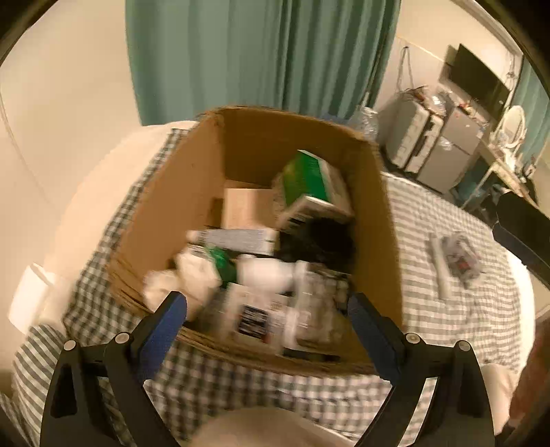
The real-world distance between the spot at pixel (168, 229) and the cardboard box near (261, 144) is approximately 16.8 cm.
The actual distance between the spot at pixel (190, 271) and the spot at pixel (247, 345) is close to 8.8 cm.
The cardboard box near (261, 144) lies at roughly 27.6 cm from the camera.
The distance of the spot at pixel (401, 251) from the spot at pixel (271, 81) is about 174.0 cm.
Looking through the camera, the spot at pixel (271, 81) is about 142.9 cm away.
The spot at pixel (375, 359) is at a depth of 7.1 cm.
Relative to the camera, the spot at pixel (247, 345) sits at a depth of 17.2 cm.
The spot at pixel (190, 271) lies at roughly 19.3 cm from the camera.
